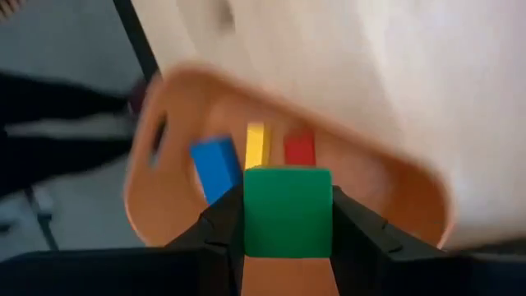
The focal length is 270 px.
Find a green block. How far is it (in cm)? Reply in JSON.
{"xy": [288, 201], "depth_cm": 8.7}
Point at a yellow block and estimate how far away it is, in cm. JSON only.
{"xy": [258, 135], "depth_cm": 23.1}
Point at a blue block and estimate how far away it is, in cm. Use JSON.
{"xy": [214, 156], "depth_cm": 23.5}
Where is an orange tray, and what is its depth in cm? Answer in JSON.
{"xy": [205, 106], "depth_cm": 24.4}
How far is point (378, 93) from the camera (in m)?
0.218
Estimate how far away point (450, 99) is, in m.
0.204
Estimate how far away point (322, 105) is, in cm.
23.2
